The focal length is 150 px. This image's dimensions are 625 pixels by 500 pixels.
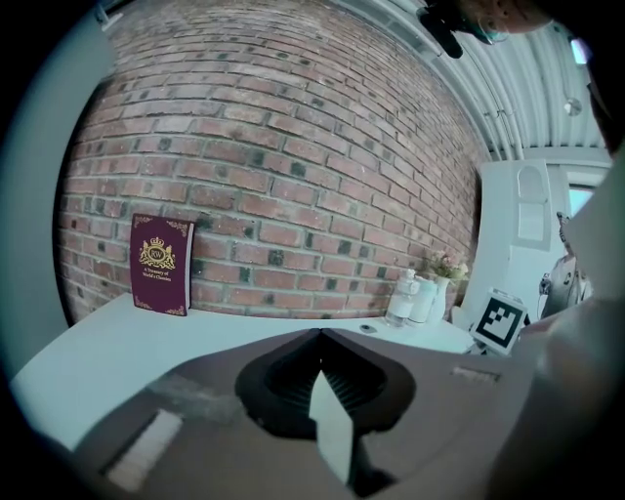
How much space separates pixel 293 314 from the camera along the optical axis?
1.335ft

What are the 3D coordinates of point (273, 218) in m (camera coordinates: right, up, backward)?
(-0.105, 0.087, -0.346)

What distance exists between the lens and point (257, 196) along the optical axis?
0.323 meters

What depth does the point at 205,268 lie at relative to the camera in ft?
1.006

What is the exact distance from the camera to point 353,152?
38.4cm

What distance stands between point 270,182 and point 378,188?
1.096 ft

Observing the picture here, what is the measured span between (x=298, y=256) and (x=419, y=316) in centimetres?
47.3

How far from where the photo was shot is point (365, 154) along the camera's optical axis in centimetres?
39.9

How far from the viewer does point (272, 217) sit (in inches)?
13.56

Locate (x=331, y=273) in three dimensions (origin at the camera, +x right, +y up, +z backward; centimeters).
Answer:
(4.4, -6.0, -42.9)

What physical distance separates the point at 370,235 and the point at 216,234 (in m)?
0.436

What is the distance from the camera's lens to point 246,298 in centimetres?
35.4

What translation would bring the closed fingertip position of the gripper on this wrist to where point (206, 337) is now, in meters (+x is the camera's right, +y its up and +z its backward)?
(-0.233, -0.119, -0.125)

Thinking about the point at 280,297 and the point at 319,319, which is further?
the point at 319,319

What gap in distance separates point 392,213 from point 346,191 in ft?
0.645

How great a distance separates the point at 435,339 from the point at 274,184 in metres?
0.688

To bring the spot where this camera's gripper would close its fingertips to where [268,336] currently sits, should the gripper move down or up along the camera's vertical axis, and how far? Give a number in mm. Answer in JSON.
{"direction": "down", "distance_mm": 138}

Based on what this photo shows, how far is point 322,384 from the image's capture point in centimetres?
20.8

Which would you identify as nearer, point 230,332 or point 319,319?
point 230,332

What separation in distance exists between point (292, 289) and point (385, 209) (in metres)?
0.393

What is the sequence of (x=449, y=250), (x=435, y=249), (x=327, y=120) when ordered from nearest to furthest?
(x=327, y=120) < (x=435, y=249) < (x=449, y=250)

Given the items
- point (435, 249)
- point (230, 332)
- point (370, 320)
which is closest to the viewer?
point (230, 332)

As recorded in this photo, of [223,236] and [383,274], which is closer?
[223,236]

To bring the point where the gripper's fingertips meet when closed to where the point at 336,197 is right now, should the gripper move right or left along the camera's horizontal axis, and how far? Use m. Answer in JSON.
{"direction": "right", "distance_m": 0.047}

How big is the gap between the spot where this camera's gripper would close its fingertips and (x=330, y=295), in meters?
0.340

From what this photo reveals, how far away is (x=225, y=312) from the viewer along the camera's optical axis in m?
0.336

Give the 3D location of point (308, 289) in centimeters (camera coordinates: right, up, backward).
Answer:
(-2.5, -10.3, -41.0)
